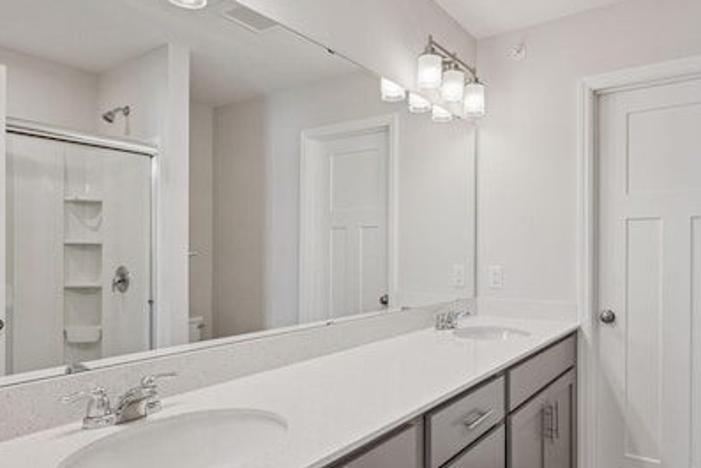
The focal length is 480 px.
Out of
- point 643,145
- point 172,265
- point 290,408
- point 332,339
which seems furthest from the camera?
point 643,145

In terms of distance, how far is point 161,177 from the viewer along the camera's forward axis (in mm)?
1286

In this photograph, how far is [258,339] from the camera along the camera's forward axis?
4.76 ft

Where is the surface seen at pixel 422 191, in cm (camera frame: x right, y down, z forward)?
(35, -19, 224)

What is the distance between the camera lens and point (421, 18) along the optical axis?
7.21 ft

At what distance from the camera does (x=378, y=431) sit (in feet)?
3.15

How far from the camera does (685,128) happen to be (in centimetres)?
198

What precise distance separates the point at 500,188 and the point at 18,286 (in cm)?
205

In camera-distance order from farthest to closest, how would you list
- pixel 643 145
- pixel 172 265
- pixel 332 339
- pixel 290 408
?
pixel 643 145, pixel 332 339, pixel 172 265, pixel 290 408

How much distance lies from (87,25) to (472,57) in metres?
1.95

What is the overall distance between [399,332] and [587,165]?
1.17 m

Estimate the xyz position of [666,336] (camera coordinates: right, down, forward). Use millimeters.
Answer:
(1427, 462, 2005)

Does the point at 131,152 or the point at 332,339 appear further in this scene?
the point at 332,339

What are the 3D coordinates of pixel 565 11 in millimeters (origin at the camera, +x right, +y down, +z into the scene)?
(1041, -1063, 2252)

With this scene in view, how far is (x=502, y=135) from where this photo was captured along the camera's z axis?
8.07 feet

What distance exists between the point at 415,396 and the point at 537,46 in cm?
197

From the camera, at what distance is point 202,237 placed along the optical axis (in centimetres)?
138

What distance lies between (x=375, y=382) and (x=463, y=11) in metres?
1.87

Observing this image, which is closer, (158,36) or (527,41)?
(158,36)

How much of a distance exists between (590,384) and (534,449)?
66cm

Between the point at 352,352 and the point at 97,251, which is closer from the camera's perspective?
the point at 97,251

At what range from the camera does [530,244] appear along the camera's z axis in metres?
2.34

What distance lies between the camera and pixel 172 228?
1310mm
